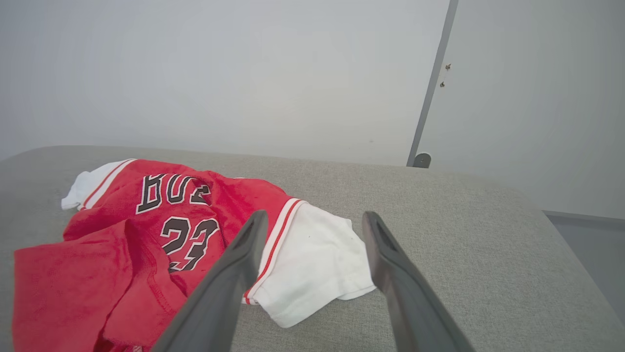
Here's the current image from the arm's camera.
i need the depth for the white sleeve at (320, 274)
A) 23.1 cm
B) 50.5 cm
A) 23.1 cm
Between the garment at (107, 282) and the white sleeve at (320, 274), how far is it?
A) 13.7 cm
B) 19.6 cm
B) 19.6 cm
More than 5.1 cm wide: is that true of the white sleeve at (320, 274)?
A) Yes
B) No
A) Yes
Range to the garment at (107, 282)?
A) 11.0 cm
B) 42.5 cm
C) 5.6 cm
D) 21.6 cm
D) 21.6 cm
